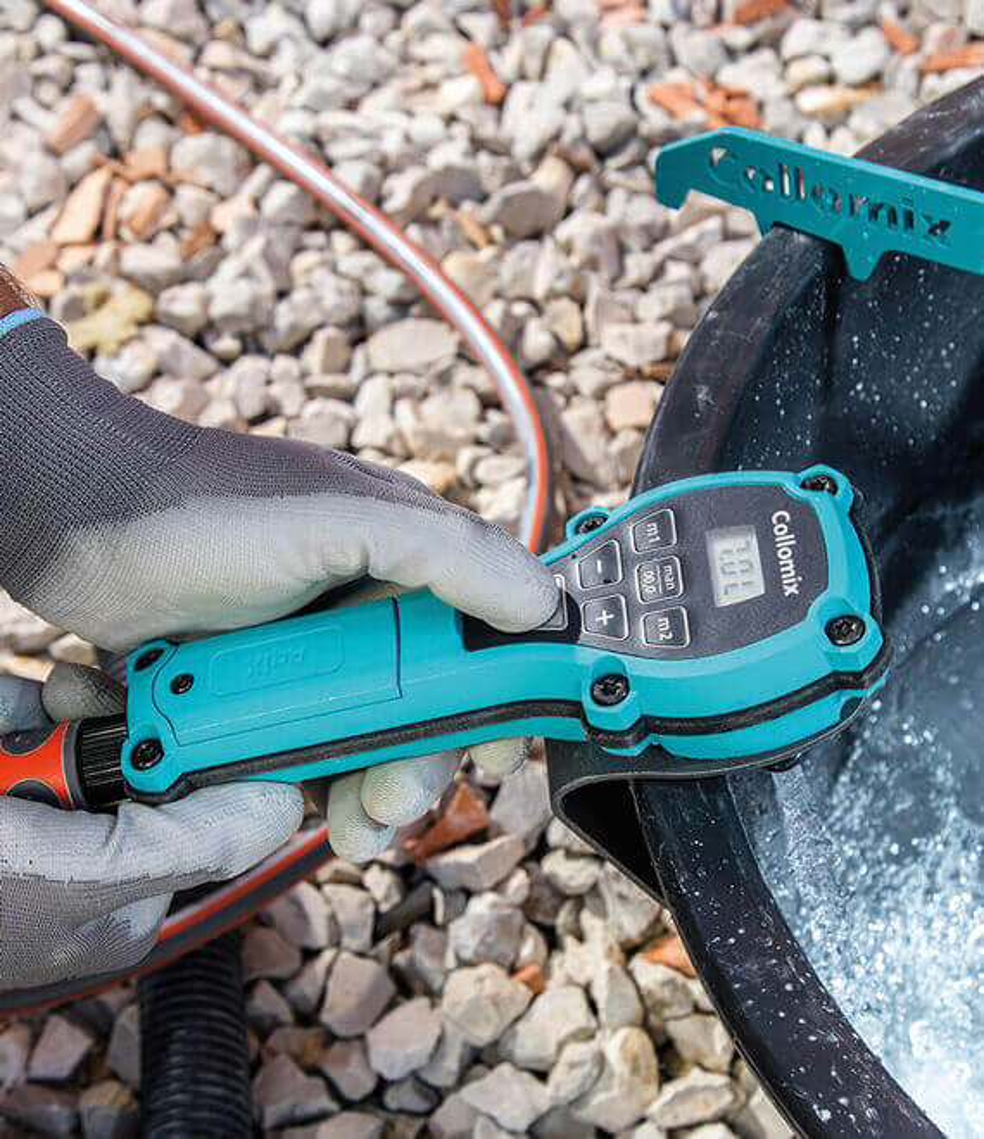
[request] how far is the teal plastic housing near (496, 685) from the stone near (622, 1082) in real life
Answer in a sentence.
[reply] In the real scene, the stone near (622, 1082) and the teal plastic housing near (496, 685) are separated by 25.4 centimetres, point to point.
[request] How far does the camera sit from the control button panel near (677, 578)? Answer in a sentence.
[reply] The distance between the camera and the control button panel near (677, 578) comes out to 64.6 centimetres.
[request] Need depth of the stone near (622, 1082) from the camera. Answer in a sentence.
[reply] The depth at the stone near (622, 1082) is 81.4 centimetres.
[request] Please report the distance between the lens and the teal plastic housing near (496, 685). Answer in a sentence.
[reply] The z-distance from the camera to the teal plastic housing near (496, 685) is 64.3 centimetres.
